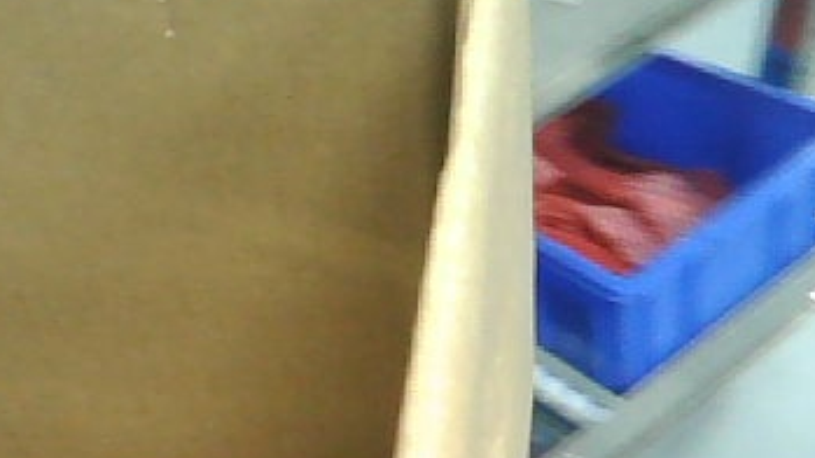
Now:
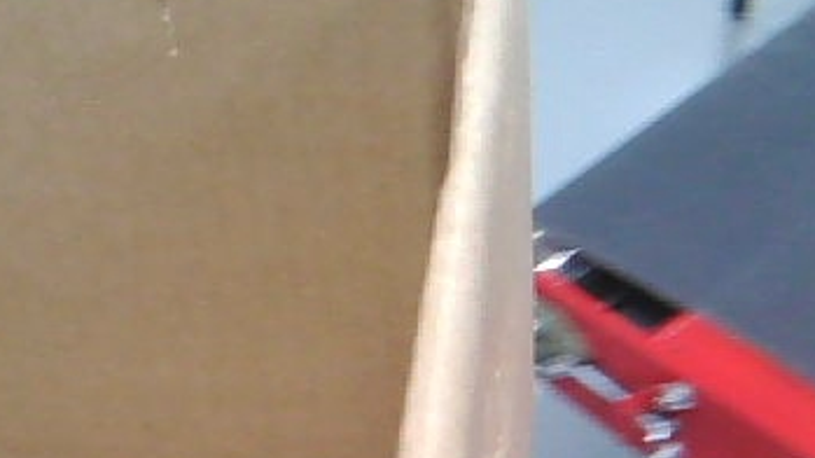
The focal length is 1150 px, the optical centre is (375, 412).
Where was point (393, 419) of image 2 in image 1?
[394, 404]
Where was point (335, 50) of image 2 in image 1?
[337, 23]
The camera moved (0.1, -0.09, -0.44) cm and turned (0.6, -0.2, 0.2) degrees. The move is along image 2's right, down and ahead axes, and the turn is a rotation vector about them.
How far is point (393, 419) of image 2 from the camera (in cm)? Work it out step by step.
Same point in image 1: (394, 404)
Lens distortion: small
Corrected for the turn = (394, 404) rotated by (-0.6, 0.2, -0.2) degrees = (398, 416)
Disparity in x = 398 - 393 = 5 px, too small to triangulate
Estimated depth ≈ 30.2 cm
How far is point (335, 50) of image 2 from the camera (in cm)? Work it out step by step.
Same point in image 1: (337, 23)
Lens distortion: small
Corrected for the turn = (337, 23) rotated by (-0.6, 0.2, -0.2) degrees = (340, 37)
Disparity in y = 37 - 50 = -13 px
Pixels from centre = 37 - 412 = -375 px
Depth = (focal length × move down - pixels from centre × move ahead) / disparity = (1150 × (-0.09) - (-375) × (-0.44)) / (-13) = (-103.5 - 165) / (-13) = -268.5 / (-13) = 20.7 cm
